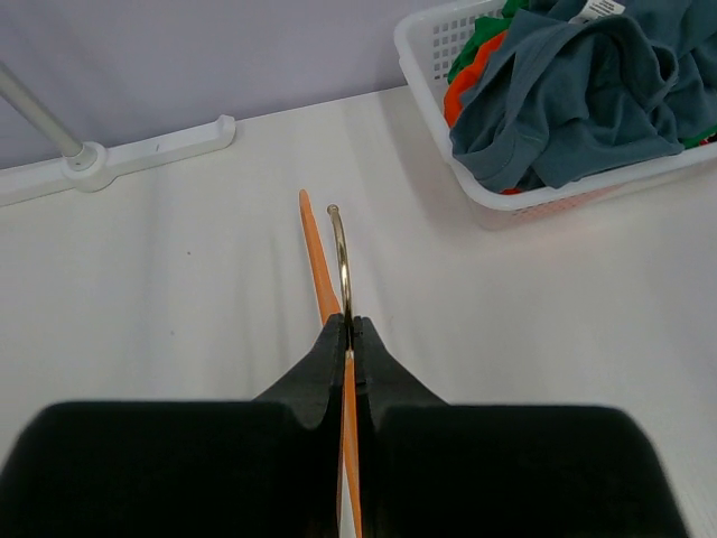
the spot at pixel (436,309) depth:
43 cm
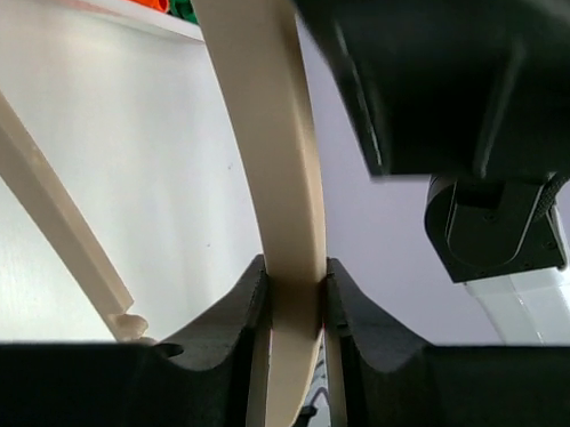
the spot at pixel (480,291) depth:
24 cm
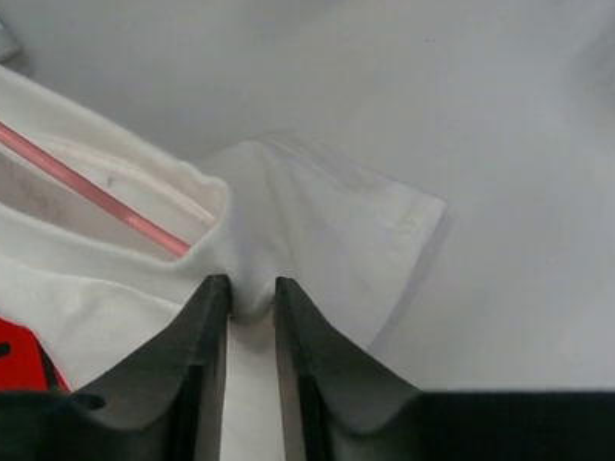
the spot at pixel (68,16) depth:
38 cm
